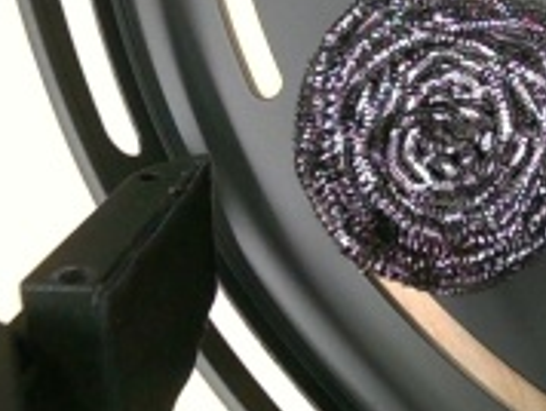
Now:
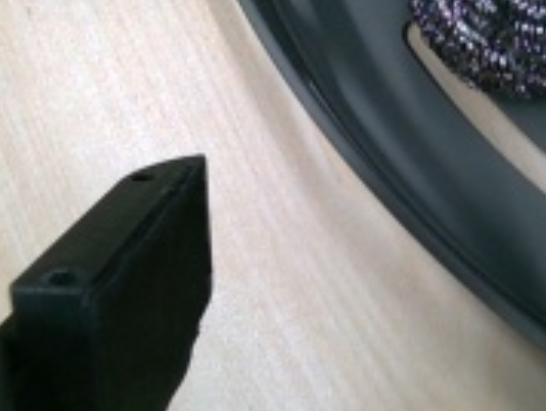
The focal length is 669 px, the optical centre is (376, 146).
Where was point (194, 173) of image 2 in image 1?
on the gripper
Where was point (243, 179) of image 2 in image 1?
hidden
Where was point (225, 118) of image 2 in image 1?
hidden
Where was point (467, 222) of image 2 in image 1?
[373, 393]
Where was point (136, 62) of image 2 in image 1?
[22, 204]
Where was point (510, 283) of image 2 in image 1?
out of view
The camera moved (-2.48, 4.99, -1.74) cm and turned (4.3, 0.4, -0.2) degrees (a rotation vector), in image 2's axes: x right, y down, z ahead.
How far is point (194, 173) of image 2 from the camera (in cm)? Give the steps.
Same point in image 1: it moves with the camera, so can't triangulate
Depth by eye ~ 9.2 cm
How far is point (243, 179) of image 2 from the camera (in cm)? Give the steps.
Same point in image 1: hidden, so can't triangulate
Depth by eye ~ 17.8 cm
